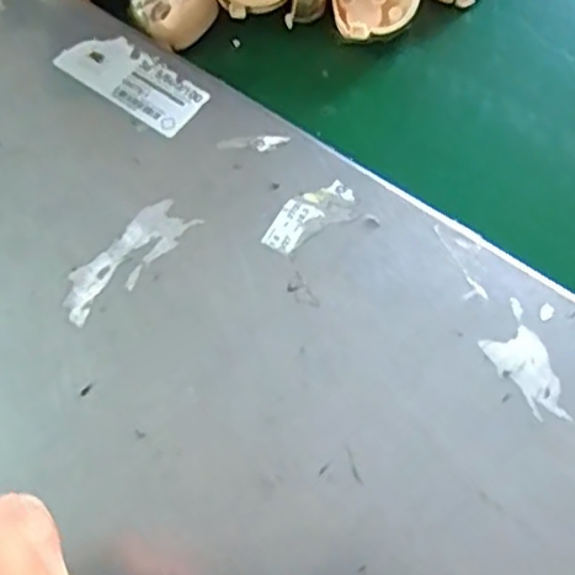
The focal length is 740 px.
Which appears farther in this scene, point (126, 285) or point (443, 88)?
point (443, 88)

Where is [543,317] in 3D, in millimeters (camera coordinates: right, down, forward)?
(111, 13, 319)

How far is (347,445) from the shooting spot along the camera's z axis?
301mm

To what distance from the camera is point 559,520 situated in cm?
28.7

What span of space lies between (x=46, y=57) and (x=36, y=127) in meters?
0.041

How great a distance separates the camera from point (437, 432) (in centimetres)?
30.2

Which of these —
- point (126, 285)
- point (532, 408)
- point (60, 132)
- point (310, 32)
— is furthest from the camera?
point (310, 32)

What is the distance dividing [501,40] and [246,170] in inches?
6.57

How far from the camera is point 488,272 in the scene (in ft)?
1.072

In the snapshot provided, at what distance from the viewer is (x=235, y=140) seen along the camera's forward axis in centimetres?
36.1

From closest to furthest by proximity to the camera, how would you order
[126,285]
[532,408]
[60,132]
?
[532,408] → [126,285] → [60,132]

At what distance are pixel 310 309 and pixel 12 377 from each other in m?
0.130

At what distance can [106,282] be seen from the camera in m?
0.338

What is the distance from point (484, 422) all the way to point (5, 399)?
201 millimetres

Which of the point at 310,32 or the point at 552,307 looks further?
the point at 310,32

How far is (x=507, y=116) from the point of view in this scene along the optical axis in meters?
0.387

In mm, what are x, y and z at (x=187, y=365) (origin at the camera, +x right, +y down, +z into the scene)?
(-43, 33, 322)

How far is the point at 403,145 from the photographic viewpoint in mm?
385

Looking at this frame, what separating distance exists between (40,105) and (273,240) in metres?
0.141

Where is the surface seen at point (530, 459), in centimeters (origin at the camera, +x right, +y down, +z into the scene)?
(9.8, 7.0, 29.6)

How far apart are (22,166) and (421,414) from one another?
0.720 feet

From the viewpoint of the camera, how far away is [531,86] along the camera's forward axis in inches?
15.47

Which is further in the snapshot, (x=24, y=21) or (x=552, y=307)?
(x=24, y=21)
